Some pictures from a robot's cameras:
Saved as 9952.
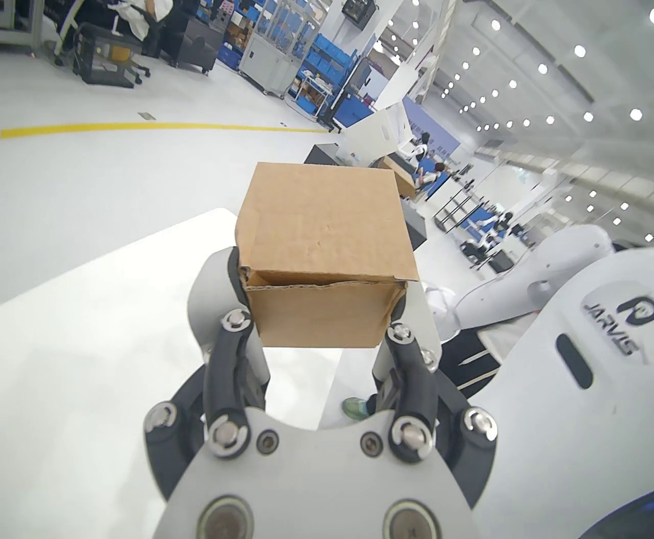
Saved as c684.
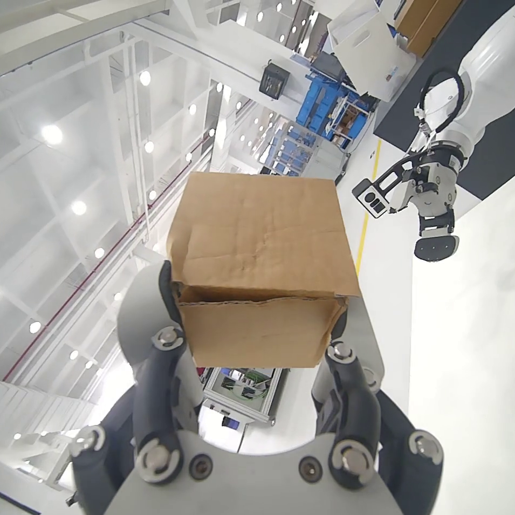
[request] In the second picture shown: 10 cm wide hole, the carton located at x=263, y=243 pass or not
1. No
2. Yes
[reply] 2. Yes
